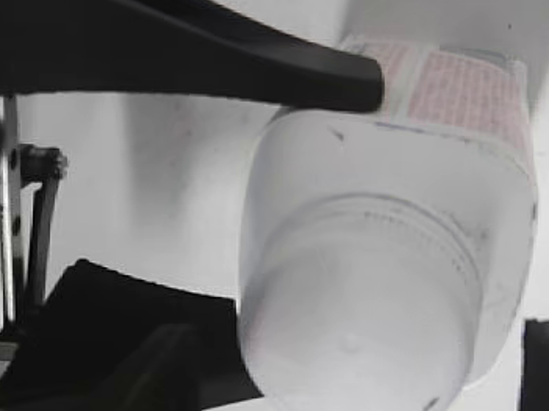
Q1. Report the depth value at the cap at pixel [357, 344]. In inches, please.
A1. 4.6

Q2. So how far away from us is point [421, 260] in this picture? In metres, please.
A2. 0.118

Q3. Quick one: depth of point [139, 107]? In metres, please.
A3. 0.254

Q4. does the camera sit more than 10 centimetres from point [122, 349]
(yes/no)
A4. Yes

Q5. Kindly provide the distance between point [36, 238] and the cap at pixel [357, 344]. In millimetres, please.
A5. 100

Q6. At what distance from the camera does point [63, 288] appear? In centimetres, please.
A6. 18.8

